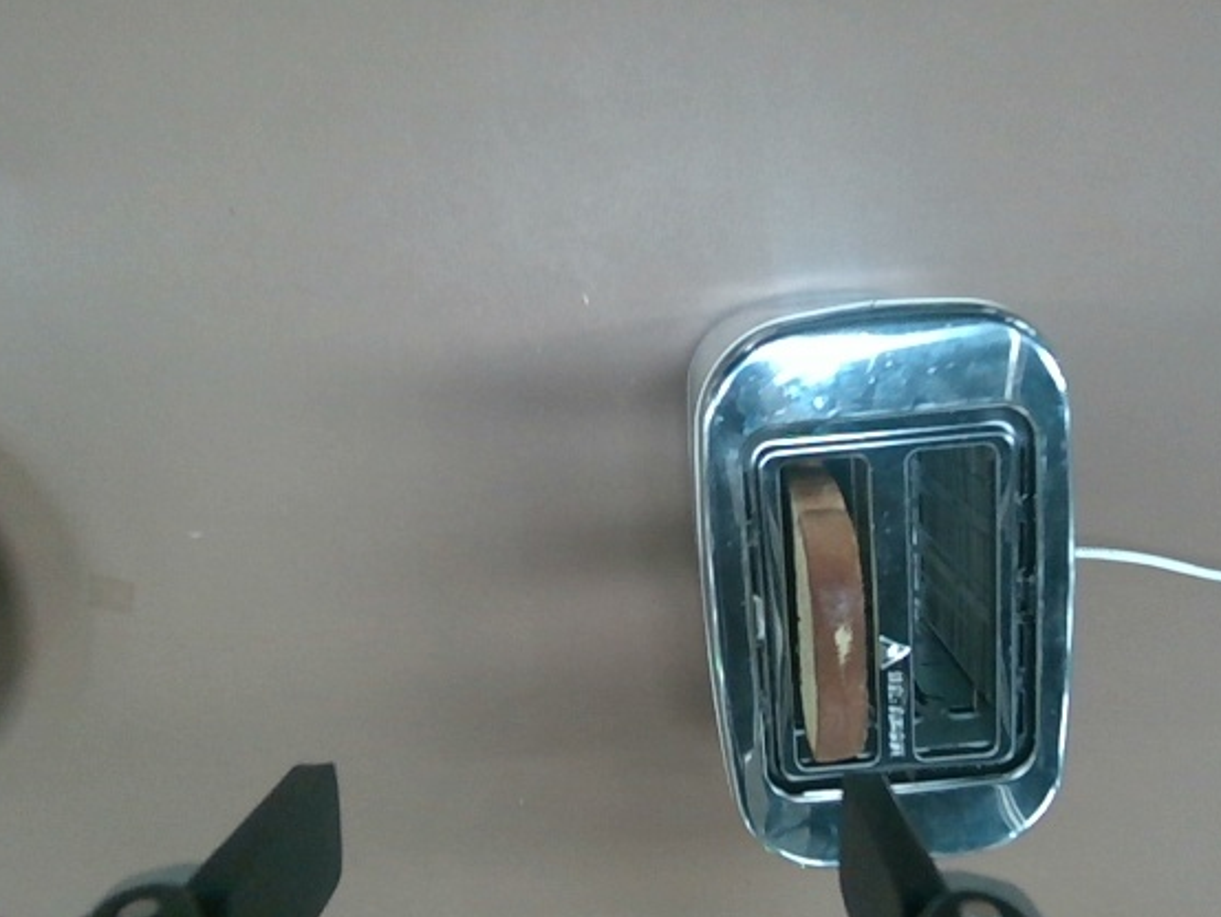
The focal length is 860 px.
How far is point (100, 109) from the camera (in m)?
0.489
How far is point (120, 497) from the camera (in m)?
0.540
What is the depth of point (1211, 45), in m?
0.475
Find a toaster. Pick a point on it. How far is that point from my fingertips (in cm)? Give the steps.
Where the fingertips would meet: pixel (599, 790), depth ~ 16.4 cm
Toaster: pixel (882, 587), depth ~ 35.7 cm
Forward = object depth - fingertip depth = 35.7 - 16.4 = 19.3 cm
Right of the fingertips ~ 10.6 cm
Down from the fingertips ~ -1.5 cm
Distance = sqrt(forward**2 + right**2 + down**2) = sqrt(19.3**2 + 10.6**2 + (-1.5)**2) = 22.1 cm
